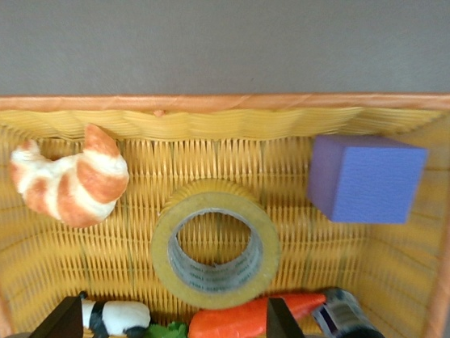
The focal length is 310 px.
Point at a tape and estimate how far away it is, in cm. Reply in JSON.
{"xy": [222, 286], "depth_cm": 29.4}
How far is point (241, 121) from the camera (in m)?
0.252
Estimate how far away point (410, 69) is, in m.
0.276
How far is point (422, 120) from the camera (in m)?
0.244
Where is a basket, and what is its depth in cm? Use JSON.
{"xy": [248, 141], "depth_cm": 29.3}
